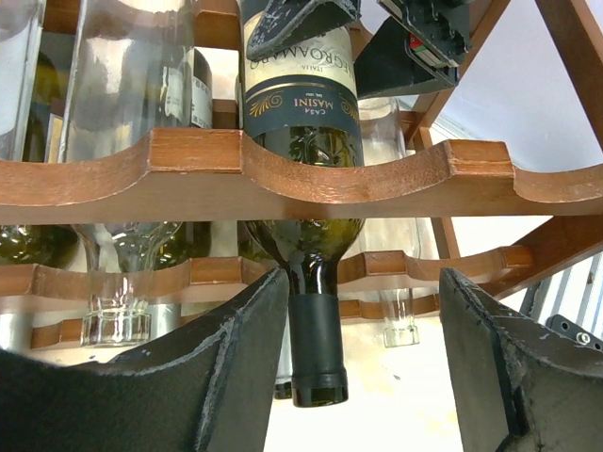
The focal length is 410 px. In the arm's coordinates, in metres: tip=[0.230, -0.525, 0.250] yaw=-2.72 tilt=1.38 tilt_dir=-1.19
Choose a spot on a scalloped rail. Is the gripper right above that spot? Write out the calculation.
Scalloped rail: at (460, 179)
Spot straight below the gripper: (334, 325)
Error right in the image ≈ 0.028 m
Error up in the image ≈ 0.029 m
Image right, in the arm's axes = (cos(yaw), sin(yaw)) = (cos(-2.72), sin(-2.72)) = (-0.912, -0.409)
Image up, in the arm's axes = (-sin(yaw), cos(yaw)) = (0.409, -0.912)
Move = error right × image right + error up × image up = 0.028 × (-0.912, -0.409) + 0.029 × (0.409, -0.912) = (-0.014, -0.038) m
Goal = tip + move = (0.230, -0.525) + (-0.014, -0.038) = (0.216, -0.563) m
Distance to move = √((-0.014)² + (-0.038)²) = 0.040 m
Lined up (within 0.02 m)? 0.040 ≥ 0.02, so no
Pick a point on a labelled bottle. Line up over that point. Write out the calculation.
Labelled bottle: at (299, 84)
Spot straight below the gripper: (334, 325)
Error right in the image ≈ -0.031 m
Error up in the image ≈ 0.120 m
Image right, in the arm's axes = (cos(yaw), sin(yaw)) = (cos(-2.72), sin(-2.72)) = (-0.912, -0.409)
Image up, in the arm's axes = (-sin(yaw), cos(yaw)) = (0.409, -0.912)
Move = error right × image right + error up × image up = -0.031 × (-0.912, -0.409) + 0.120 × (0.409, -0.912) = (0.077, -0.097) m
Goal = tip + move = (0.230, -0.525) + (0.077, -0.097) = (0.307, -0.622) m
Distance to move = √(0.077² + (-0.097)²) = 0.124 m
Lined up before moving (within 0.02 m)? 0.124 ≥ 0.02, so no
